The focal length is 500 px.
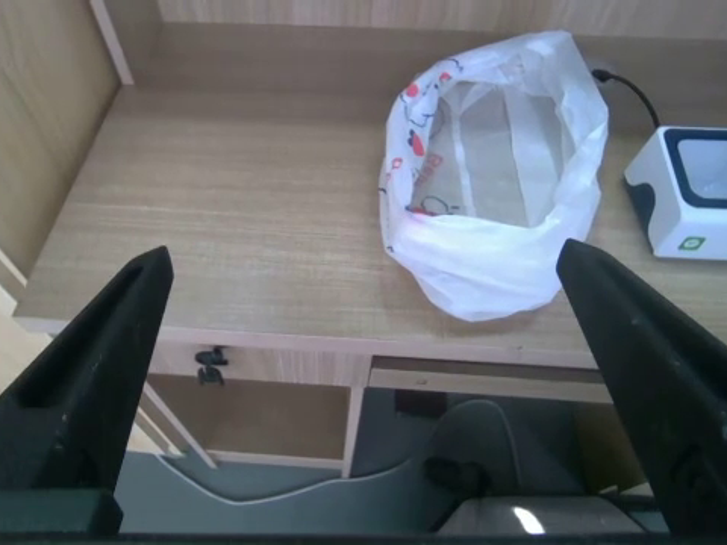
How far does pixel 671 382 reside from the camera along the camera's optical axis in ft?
0.306

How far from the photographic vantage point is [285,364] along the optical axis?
19.93 inches

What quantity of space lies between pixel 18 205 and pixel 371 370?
382mm

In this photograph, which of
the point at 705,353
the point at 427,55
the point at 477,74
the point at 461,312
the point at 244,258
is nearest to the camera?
the point at 705,353

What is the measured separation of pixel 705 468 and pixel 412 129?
0.463m

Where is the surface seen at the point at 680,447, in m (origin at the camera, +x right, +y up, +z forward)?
(0.055, -0.030, 0.091)

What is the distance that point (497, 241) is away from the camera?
1.263 feet

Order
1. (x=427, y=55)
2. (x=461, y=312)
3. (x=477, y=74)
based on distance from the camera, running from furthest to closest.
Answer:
(x=427, y=55) > (x=477, y=74) > (x=461, y=312)

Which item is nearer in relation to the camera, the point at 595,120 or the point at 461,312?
the point at 461,312

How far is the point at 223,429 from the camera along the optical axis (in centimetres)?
95.1

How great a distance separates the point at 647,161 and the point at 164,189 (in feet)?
1.584

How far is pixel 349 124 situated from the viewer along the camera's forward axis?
58.0cm

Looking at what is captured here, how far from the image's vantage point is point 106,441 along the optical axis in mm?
88

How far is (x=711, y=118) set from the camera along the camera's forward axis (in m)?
0.633

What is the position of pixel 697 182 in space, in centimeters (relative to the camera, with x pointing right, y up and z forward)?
(30.0, 8.1, 47.9)

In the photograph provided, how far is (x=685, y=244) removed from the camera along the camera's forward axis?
19.07 inches

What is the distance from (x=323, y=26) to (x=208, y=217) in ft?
1.193

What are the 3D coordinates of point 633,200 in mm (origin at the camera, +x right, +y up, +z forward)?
(275, 73, 536)

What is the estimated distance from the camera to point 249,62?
636 millimetres

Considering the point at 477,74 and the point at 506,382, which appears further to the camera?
the point at 477,74

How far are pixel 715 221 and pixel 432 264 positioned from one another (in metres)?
0.261

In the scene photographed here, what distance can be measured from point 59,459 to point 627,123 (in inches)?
26.93

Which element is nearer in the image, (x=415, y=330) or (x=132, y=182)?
(x=415, y=330)
